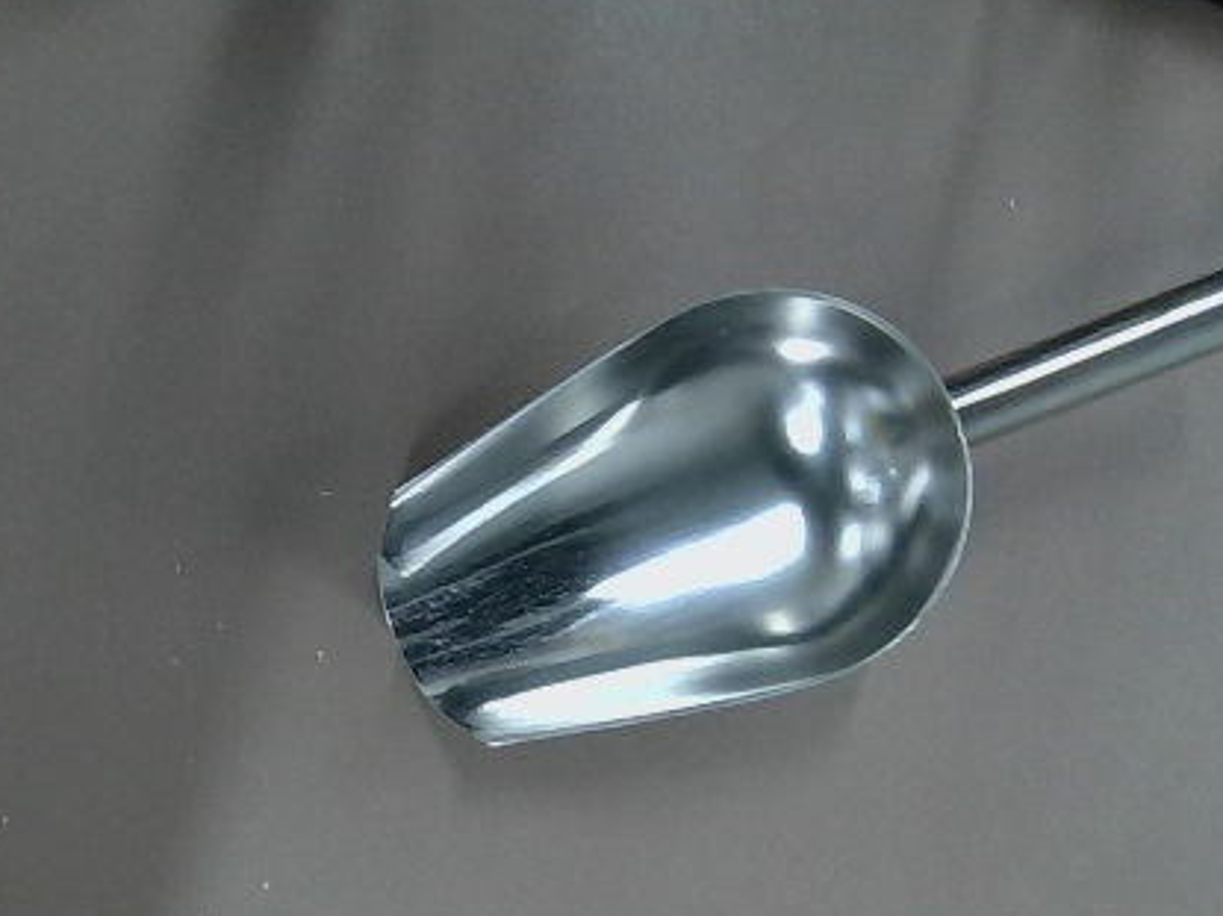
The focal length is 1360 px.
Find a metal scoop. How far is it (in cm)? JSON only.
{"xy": [688, 525], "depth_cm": 34.6}
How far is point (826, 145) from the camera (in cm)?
36.6
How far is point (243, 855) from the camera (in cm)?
35.9
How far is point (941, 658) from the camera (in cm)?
36.9
